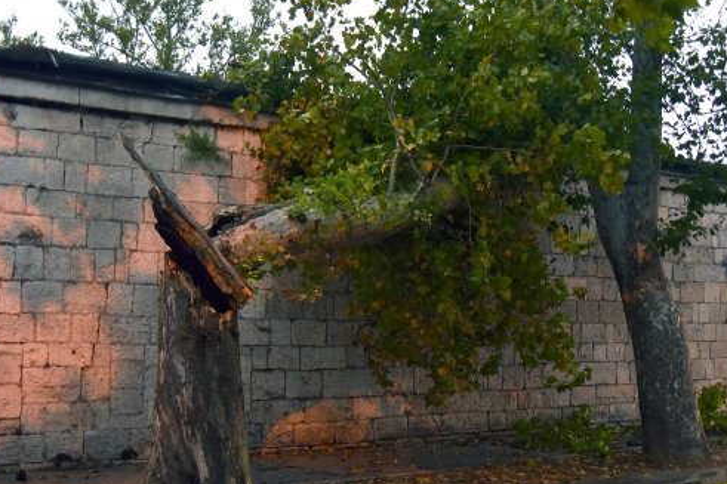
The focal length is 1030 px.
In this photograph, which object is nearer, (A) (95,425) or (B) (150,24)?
(A) (95,425)

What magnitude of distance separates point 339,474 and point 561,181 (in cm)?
436

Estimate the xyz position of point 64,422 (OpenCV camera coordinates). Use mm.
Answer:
(-3122, 1885, 10777)

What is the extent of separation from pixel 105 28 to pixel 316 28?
19415 millimetres

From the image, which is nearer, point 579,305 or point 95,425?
point 95,425

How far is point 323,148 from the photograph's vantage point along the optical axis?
1156cm

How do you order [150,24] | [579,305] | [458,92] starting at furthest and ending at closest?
[150,24], [579,305], [458,92]

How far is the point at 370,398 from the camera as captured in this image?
43.4 feet

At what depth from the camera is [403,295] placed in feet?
38.4

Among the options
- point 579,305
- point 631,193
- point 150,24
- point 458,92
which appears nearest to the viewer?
point 458,92

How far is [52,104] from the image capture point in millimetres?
10966

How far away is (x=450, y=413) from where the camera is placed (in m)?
14.1

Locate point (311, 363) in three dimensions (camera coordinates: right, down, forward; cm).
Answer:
(-64, 149, 1267)

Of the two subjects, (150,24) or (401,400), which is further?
(150,24)

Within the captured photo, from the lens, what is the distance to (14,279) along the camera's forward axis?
10609 mm

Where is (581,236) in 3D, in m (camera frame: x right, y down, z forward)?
(2.36, -0.06, 11.20)

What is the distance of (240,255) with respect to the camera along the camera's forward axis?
30.1ft

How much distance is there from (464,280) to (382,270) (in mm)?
1065

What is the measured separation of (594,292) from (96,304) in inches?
322

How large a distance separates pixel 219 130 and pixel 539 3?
3.95 meters

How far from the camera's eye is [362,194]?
31.2ft

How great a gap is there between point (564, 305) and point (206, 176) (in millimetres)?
6209
